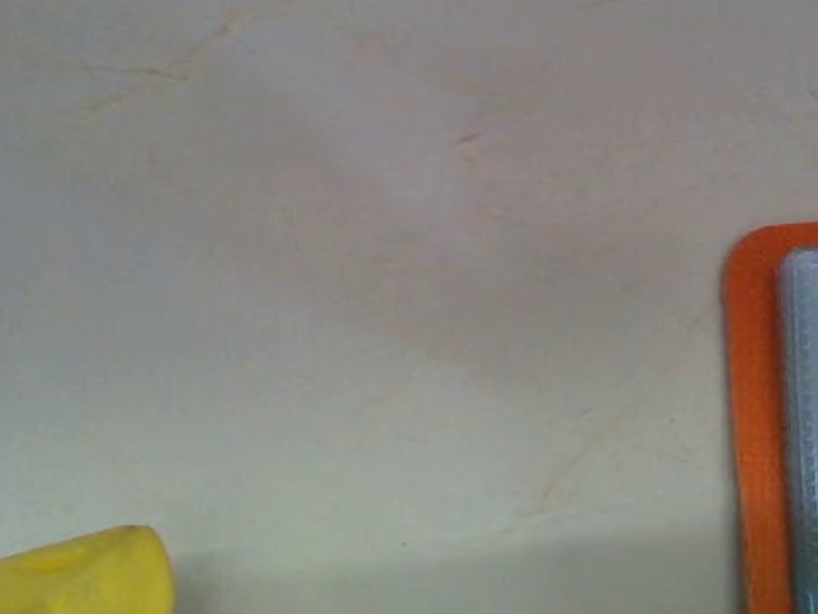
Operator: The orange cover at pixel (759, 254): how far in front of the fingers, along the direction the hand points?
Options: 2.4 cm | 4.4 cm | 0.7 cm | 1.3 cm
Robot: 2.4 cm
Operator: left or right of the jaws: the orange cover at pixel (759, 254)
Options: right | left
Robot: right
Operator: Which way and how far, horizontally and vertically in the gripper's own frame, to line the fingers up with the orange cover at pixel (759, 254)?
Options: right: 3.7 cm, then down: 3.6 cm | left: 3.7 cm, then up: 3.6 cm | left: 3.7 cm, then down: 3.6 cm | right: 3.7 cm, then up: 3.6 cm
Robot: right: 3.7 cm, then up: 3.6 cm
